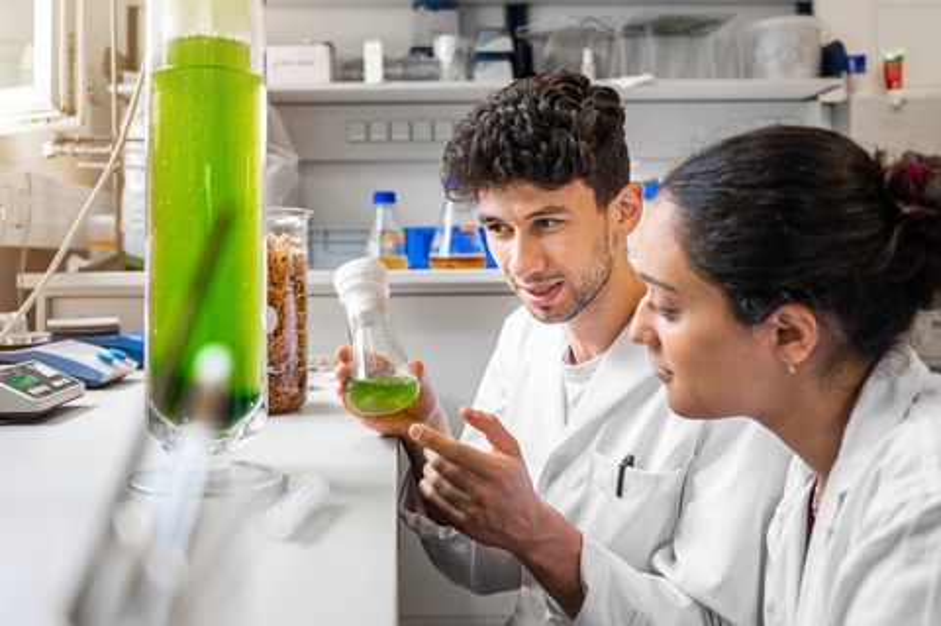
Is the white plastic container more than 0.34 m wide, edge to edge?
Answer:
no
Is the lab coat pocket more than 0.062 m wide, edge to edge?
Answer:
yes
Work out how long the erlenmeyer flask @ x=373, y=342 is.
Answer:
0.17 m
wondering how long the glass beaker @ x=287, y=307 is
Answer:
0.25 m
